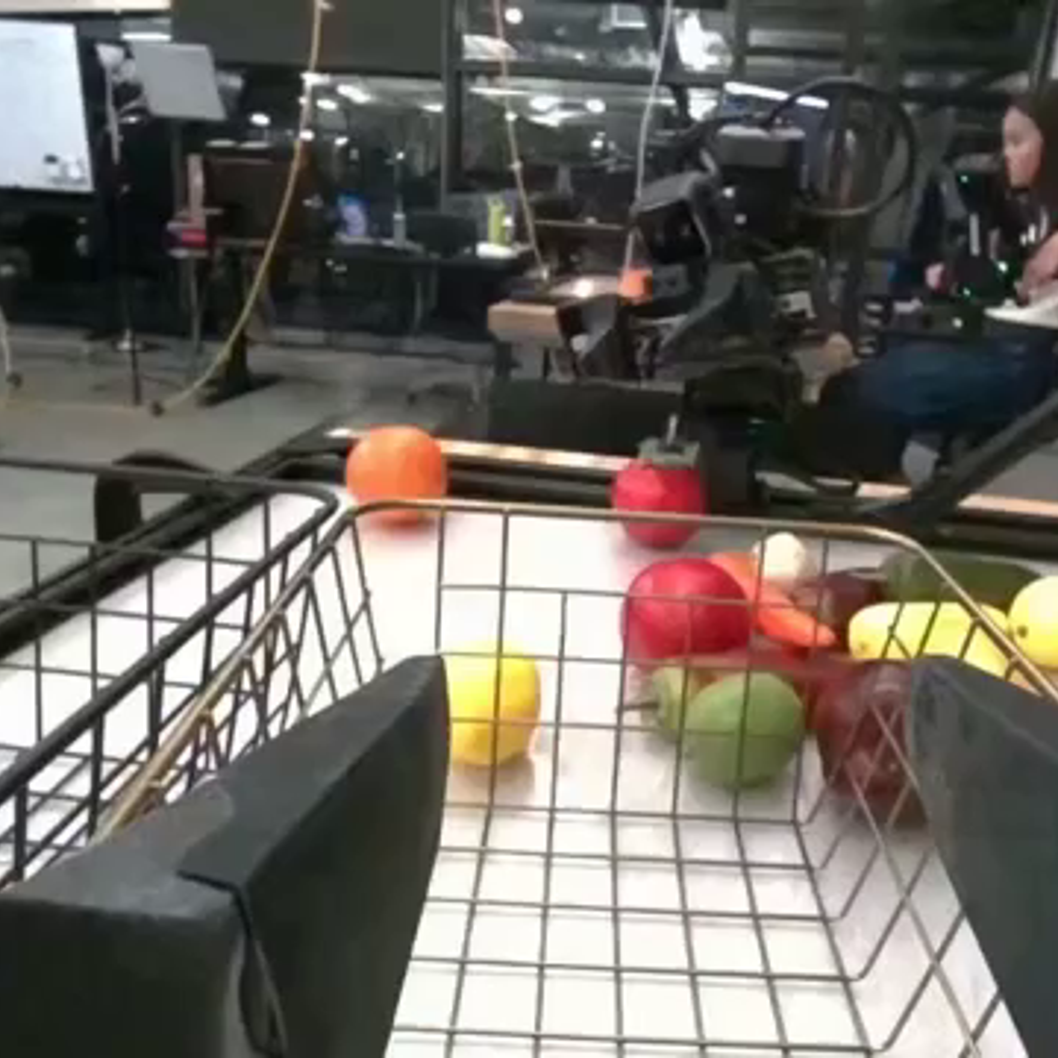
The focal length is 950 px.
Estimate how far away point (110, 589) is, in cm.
57.5
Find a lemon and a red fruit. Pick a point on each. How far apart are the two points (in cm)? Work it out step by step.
Lemon: at (495, 680), depth: about 41.4 cm
Red fruit: at (689, 612), depth: about 44.0 cm
Offset across the image: about 9.1 cm
Depth offset = 44.0 - 41.4 = 2.6 cm
Distance = sqrt(offset across the image^2 + depth offset^2) = sqrt(9.1^2 + 2.6^2) = 9.5 cm
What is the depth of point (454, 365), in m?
4.524
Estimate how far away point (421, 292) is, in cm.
442.7
